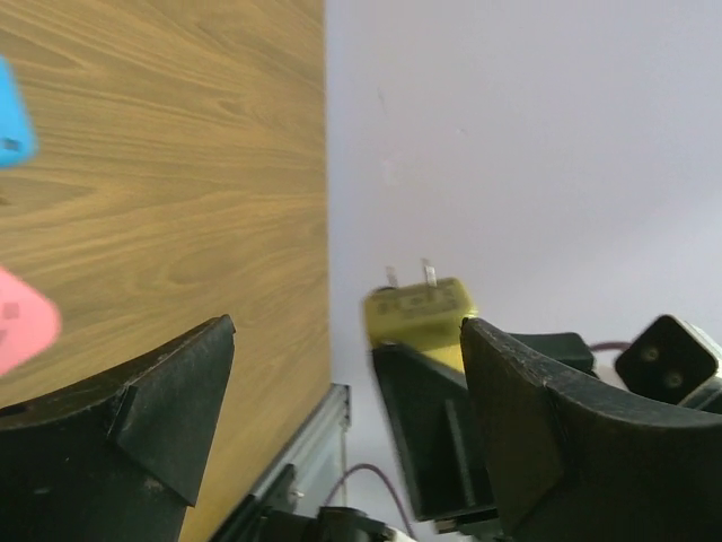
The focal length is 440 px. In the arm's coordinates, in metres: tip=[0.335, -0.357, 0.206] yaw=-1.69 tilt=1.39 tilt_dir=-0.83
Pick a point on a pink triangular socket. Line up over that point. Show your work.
Pink triangular socket: pixel (28, 315)
Where the gripper would land: (2, 311)
Gap right in the picture ≈ 0.013 m
Gap up in the picture ≈ -0.004 m
Picture right, in the arm's axes = (cos(yaw), sin(yaw)) = (cos(-1.69), sin(-1.69)) = (-0.119, -0.993)
Picture up, in the arm's axes = (-sin(yaw), cos(yaw)) = (0.993, -0.119)
Move = gap right * picture right + gap up * picture up = 0.013 * (-0.119, -0.993) + (-0.004) * (0.993, -0.119) = (-0.006, -0.012) m
New position = tip + move = (0.335, -0.357) + (-0.006, -0.012) = (0.329, -0.369) m
Distance to move = sqrt((-0.006)^2 + (-0.012)^2) = 0.013 m
Lined up already (within 0.02 m)? 0.013 < 0.02, so yes
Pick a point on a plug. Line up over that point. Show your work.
Plug: pixel (420, 315)
Where the gripper would land: (2, 311)
Gap right in the picture ≈ 0.021 m
Gap up in the picture ≈ 0.001 m
Picture right, in the arm's axes = (cos(yaw), sin(yaw)) = (cos(-1.69), sin(-1.69)) = (-0.119, -0.993)
Picture up, in the arm's axes = (-sin(yaw), cos(yaw)) = (0.993, -0.119)
Move = gap right * picture right + gap up * picture up = 0.021 * (-0.119, -0.993) + 0.001 * (0.993, -0.119) = (-0.002, -0.021) m
New position = tip + move = (0.335, -0.357) + (-0.002, -0.021) = (0.333, -0.378) m
Distance to move = sqrt((-0.002)^2 + (-0.021)^2) = 0.021 m
Lined up already (within 0.02 m)? 0.021 >= 0.02, so no
